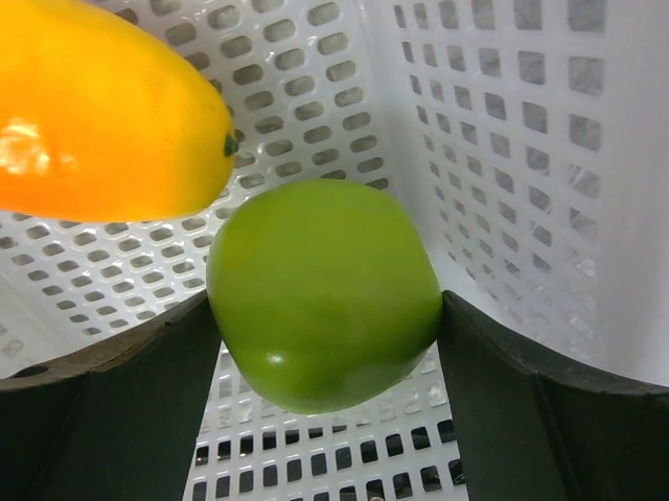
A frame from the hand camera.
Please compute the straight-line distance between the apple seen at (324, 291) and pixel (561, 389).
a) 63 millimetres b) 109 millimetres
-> a) 63 millimetres
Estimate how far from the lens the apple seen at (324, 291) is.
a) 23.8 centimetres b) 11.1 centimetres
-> b) 11.1 centimetres
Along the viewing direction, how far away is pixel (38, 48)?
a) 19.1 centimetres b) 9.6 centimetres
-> b) 9.6 centimetres
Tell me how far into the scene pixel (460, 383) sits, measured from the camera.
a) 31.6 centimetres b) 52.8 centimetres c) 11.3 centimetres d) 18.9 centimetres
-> c) 11.3 centimetres
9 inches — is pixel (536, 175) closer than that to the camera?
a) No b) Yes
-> b) Yes
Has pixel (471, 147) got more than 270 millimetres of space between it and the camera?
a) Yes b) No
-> b) No
